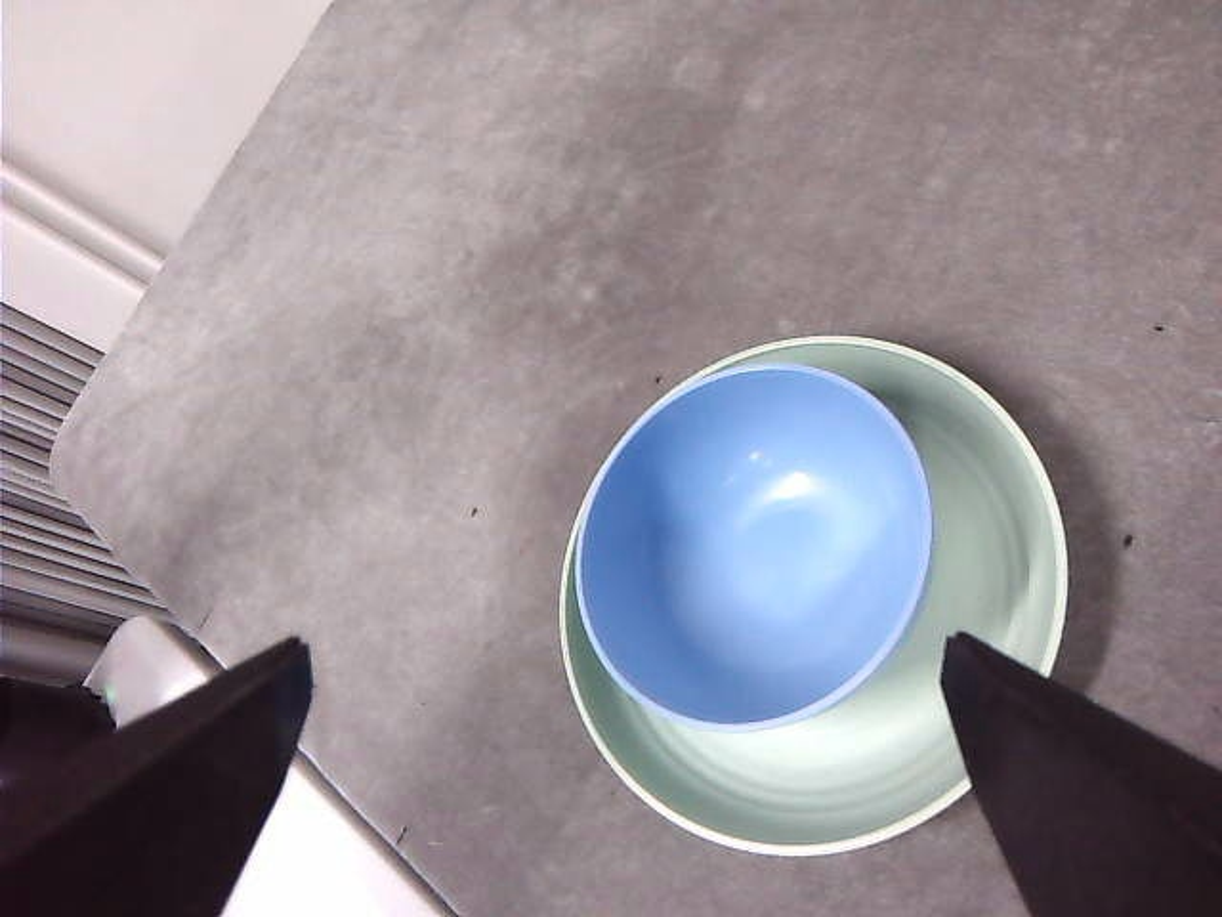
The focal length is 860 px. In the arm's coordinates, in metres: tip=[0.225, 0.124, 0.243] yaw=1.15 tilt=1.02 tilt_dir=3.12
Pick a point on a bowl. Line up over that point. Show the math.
Bowl: at (755, 545)
Spot straight below the gripper: (982, 837)
Gap right in the image ≈ -0.067 m
Gap up in the image ≈ 0.116 m
Image right, in the arm's axes = (cos(yaw), sin(yaw)) = (cos(1.15), sin(1.15)) = (0.408, 0.913)
Image up, in the arm's axes = (-sin(yaw), cos(yaw)) = (-0.913, 0.408)
Move = gap right * image right + gap up * image up = -0.067 * (0.408, 0.913) + 0.116 * (-0.913, 0.408) = (-0.133, -0.014) m
Target = tip + move = (0.225, 0.124) + (-0.133, -0.014) = (0.092, 0.110) m
Distance to move = sqrt((-0.133)^2 + (-0.014)^2) = 0.134 m
Lined up already (within 0.02 m)? 0.134 >= 0.02, so no
